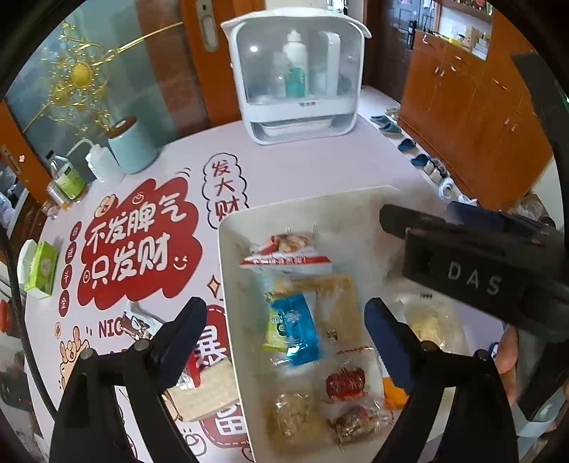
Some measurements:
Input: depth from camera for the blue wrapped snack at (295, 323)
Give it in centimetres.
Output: around 21.2 centimetres
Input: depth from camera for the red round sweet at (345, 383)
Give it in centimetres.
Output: around 19.7 centimetres
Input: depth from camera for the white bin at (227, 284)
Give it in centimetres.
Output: around 21.9 centimetres
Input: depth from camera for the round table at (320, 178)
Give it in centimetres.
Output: around 39.7 centimetres
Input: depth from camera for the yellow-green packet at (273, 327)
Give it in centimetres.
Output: around 23.2 centimetres
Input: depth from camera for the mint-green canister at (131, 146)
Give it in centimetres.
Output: around 39.5 centimetres
